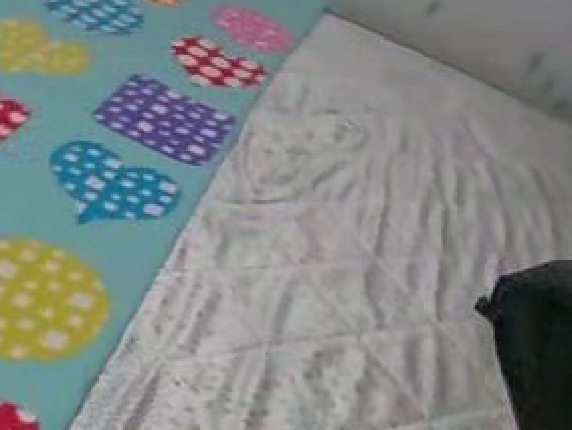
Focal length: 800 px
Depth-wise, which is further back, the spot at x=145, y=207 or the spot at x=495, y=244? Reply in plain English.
The spot at x=495, y=244 sits farther back.
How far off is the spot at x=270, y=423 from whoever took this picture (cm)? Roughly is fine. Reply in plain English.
Maybe 59cm.
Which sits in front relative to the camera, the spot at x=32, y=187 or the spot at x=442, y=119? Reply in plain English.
The spot at x=32, y=187 is closer.
